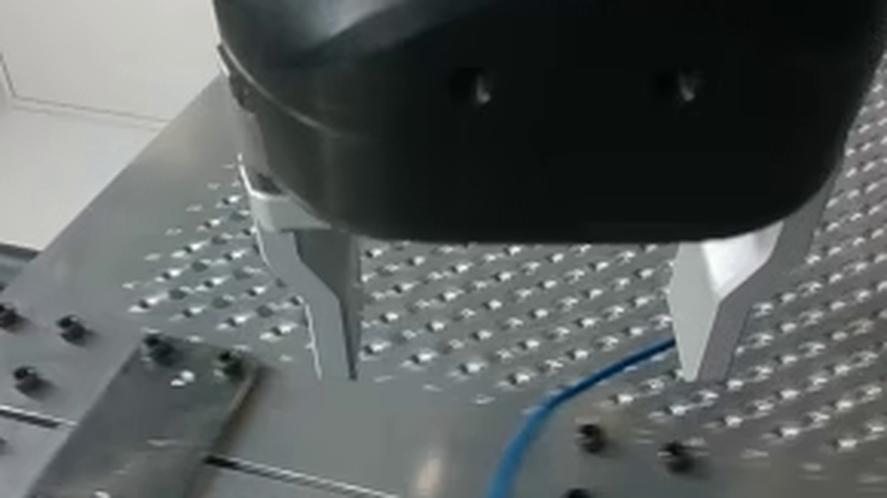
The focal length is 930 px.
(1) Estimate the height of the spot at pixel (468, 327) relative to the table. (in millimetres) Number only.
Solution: 0
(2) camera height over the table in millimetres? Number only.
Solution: 258
